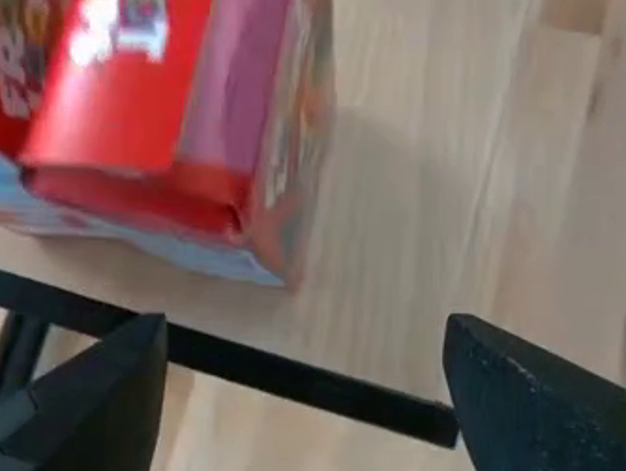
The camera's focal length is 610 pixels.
Query: In this wrist-cam shot, is the box seen at (177, 141) on the left or the right side of the fingers?
Result: left
Query: Going by the picture from the wrist, should the gripper shift up or shift down to point at the box seen at (177, 141)?
Result: up
